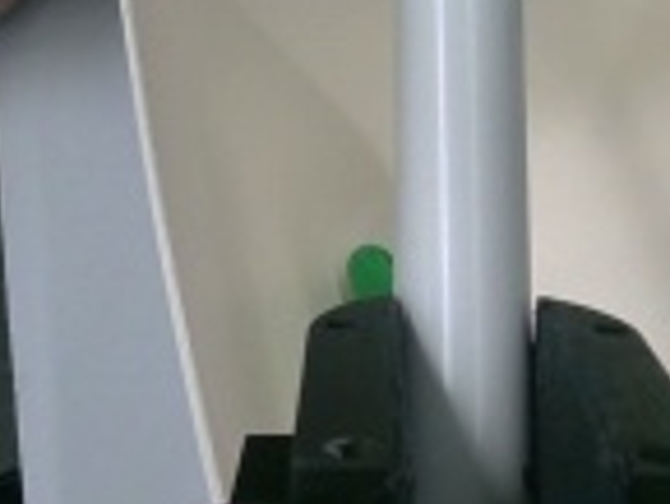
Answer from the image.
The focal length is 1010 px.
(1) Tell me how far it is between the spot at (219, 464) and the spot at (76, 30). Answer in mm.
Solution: approx. 310 millimetres
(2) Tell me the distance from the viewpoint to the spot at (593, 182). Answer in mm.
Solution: approx. 315 millimetres
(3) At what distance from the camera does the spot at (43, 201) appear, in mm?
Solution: approx. 372 millimetres
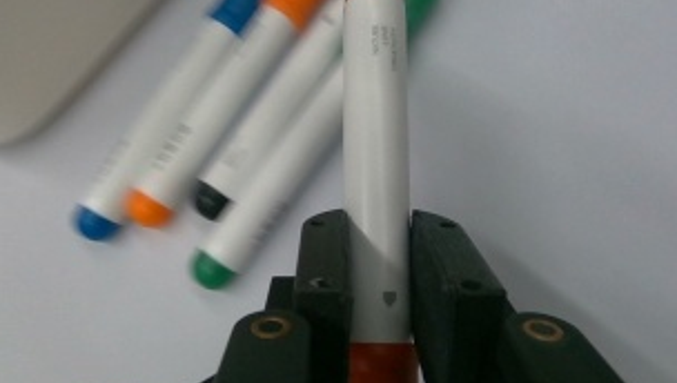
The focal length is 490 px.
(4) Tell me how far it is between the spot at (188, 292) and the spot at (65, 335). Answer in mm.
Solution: approx. 47 millimetres
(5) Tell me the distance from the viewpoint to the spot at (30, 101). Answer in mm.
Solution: approx. 177 millimetres
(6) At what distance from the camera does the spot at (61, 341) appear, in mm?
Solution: approx. 165 millimetres
